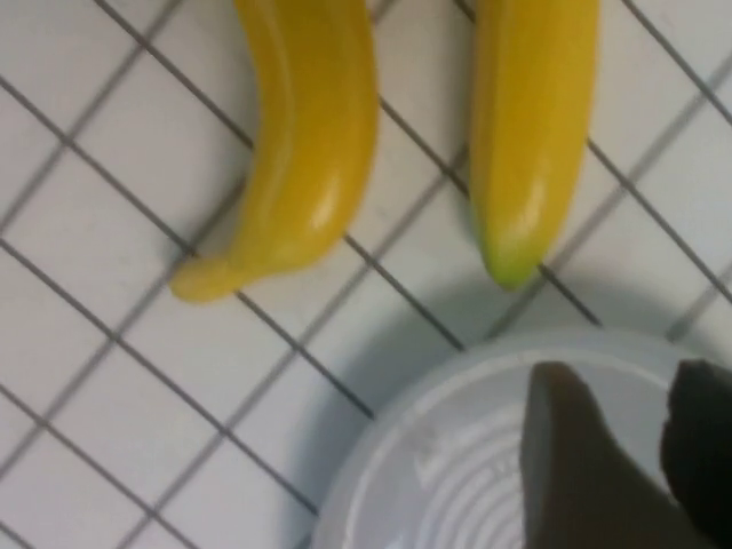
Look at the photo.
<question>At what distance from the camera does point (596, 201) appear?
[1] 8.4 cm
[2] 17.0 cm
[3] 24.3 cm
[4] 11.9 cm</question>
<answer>[3] 24.3 cm</answer>
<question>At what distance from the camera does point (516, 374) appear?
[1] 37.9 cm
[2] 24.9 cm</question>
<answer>[2] 24.9 cm</answer>
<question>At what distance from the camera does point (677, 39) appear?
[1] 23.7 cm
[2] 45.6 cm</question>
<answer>[1] 23.7 cm</answer>
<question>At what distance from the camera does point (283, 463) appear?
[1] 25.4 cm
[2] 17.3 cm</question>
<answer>[1] 25.4 cm</answer>
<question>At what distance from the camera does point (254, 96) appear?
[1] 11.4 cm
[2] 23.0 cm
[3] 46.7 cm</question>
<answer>[2] 23.0 cm</answer>
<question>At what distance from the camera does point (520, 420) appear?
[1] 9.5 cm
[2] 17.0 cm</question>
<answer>[1] 9.5 cm</answer>
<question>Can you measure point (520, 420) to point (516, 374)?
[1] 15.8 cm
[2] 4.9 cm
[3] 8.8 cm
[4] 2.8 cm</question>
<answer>[1] 15.8 cm</answer>
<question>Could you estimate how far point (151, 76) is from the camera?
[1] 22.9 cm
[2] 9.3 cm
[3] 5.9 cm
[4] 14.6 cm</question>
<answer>[1] 22.9 cm</answer>
